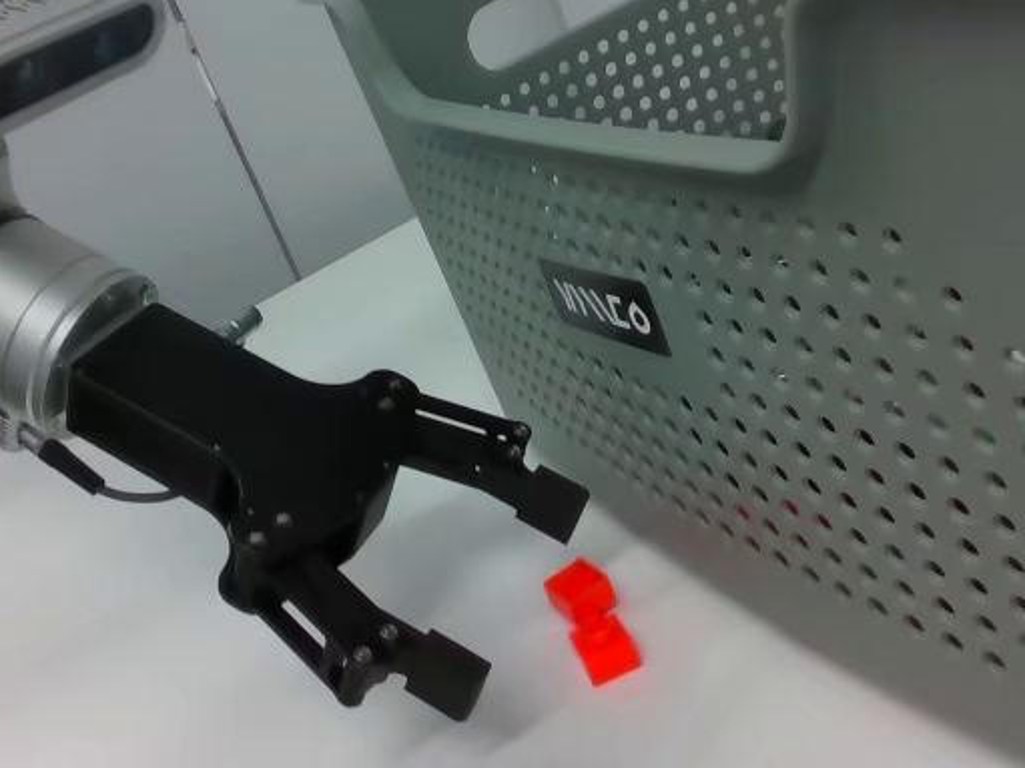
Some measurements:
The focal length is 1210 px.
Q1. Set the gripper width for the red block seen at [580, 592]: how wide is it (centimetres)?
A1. Approximately 1.8 centimetres.

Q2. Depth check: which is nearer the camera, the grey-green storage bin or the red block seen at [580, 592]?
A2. The grey-green storage bin.

